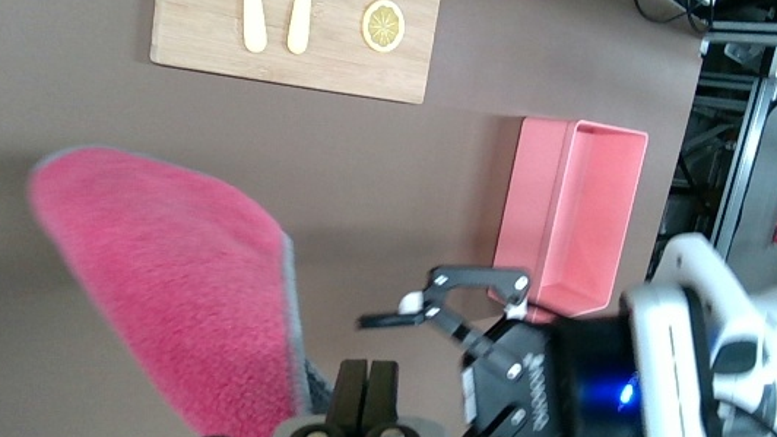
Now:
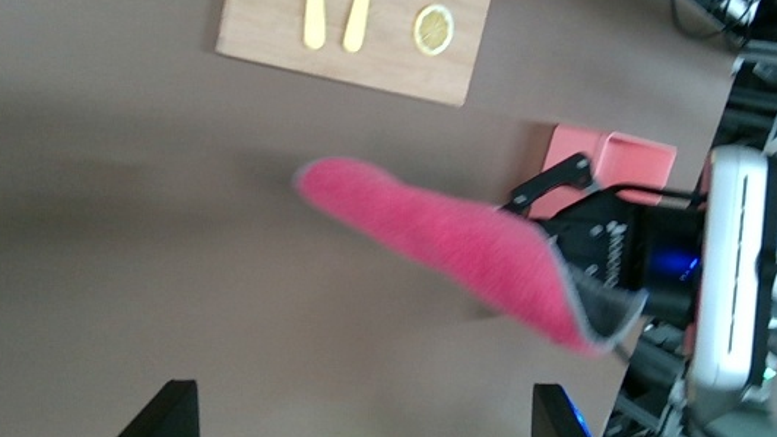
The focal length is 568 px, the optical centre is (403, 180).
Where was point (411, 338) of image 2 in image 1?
[390, 347]
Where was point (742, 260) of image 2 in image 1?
moved
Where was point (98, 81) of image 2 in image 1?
[20, 98]
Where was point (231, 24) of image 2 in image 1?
[163, 30]
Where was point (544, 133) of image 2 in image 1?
[512, 126]
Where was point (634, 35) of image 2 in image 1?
[595, 21]
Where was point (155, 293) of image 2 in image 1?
[105, 320]
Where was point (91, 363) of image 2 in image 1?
[39, 402]
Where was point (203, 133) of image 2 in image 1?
[143, 148]
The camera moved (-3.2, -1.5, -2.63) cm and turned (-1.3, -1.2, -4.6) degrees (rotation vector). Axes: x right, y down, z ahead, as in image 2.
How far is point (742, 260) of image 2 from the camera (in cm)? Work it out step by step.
In image 1: it moved, so can't triangulate
Depth by eye: about 28.0 cm
